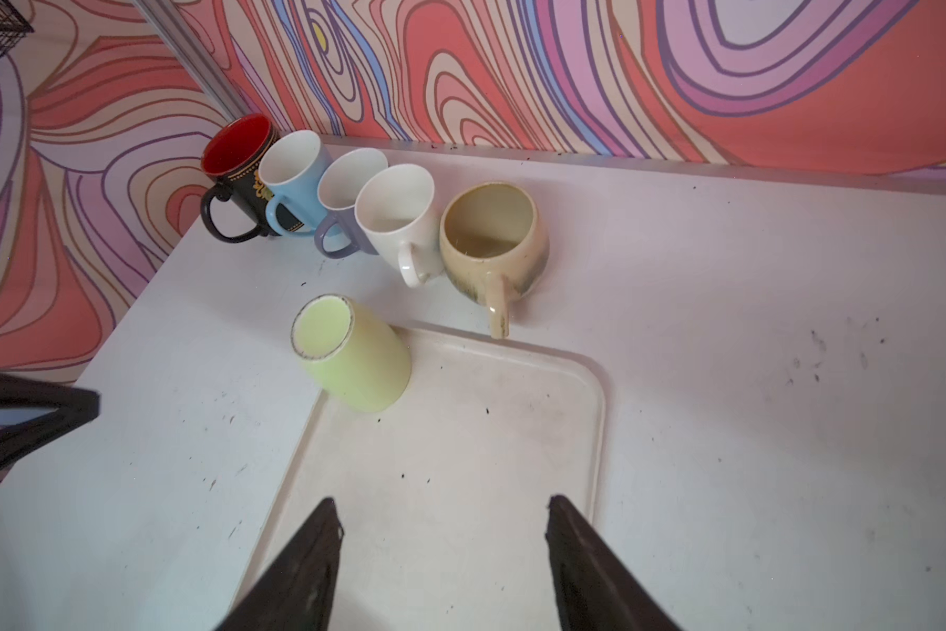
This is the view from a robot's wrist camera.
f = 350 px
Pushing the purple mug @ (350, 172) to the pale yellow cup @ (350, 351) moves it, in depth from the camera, closer
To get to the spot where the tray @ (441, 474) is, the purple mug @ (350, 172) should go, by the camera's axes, 4.2 inches right, 11.4 inches down and 4.2 inches back.
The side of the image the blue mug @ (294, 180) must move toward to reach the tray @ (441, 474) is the right.
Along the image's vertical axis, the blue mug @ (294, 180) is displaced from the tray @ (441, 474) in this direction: up.
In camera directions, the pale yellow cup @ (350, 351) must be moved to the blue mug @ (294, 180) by 3.5 inches left, 6.6 inches up and 4.5 inches forward.
